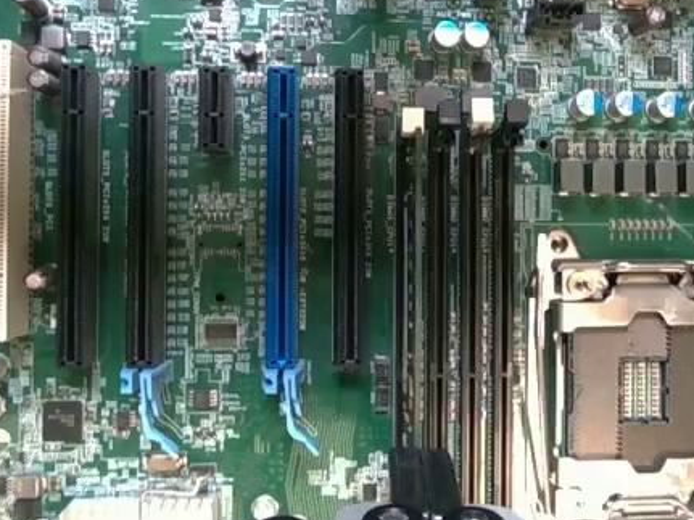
- Please report the distance between the lens and the green motherboard near (x=227, y=253). (Unit: inches)
- 7.8 inches.
- Please report the distance between the lens and the spot at pixel (x=622, y=512). (Unit: inches)
- 8.0 inches.
- Please report the distance between the lens and the empty processor socket near (x=644, y=390). (Unit: inches)
- 8.0 inches.
- Please report the distance between the lens and the spot at pixel (x=635, y=488). (Unit: inches)
- 8.0 inches.
- Please report the distance between the lens and the spot at pixel (x=52, y=519). (Unit: inches)
- 7.9 inches.
- Please report the distance between the lens and the spot at pixel (x=63, y=181). (Unit: inches)
- 7.5 inches.
